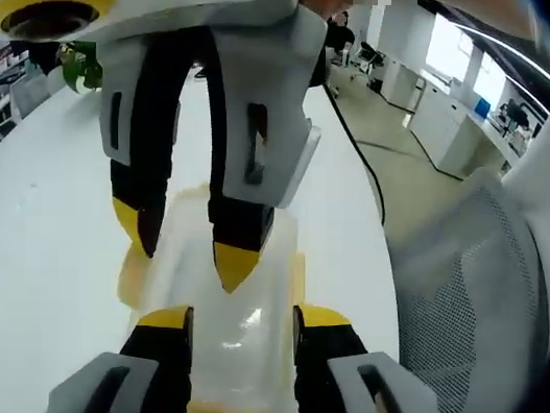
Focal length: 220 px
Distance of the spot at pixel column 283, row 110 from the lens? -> About 6.1 centimeters from the camera.
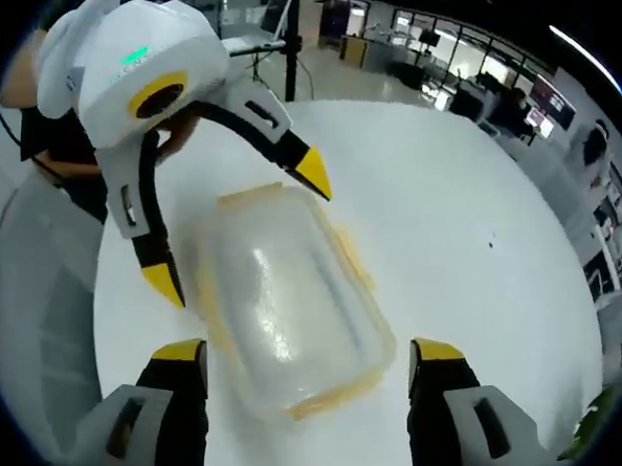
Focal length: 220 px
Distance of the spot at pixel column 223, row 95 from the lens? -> About 10.4 centimeters from the camera.
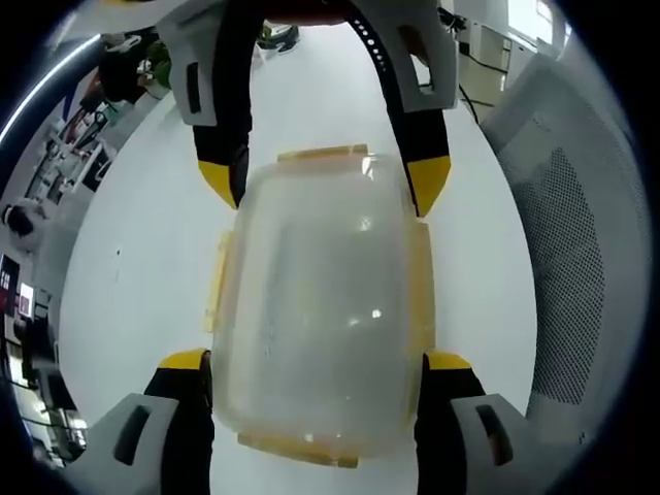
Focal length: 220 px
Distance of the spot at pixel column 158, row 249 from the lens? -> About 24.8 centimeters from the camera.
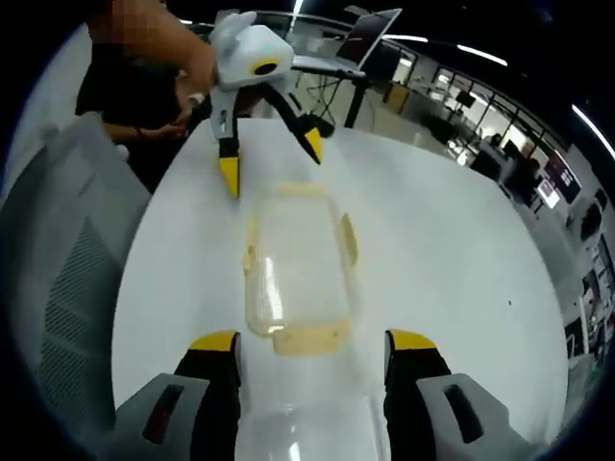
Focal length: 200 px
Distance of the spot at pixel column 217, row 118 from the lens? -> About 18.0 centimeters from the camera.
